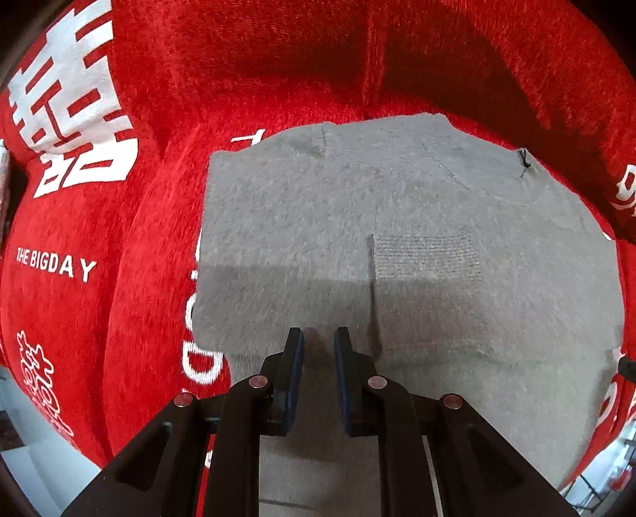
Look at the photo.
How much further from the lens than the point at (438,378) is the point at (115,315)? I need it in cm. 4.0 cm.
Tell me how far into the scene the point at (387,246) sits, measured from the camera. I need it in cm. 15.3 cm.
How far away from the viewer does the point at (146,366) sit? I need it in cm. 14.9 cm.
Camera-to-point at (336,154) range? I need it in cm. 17.5 cm.
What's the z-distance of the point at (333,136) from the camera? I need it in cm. 18.1 cm.
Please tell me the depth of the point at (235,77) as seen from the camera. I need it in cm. 17.4 cm.
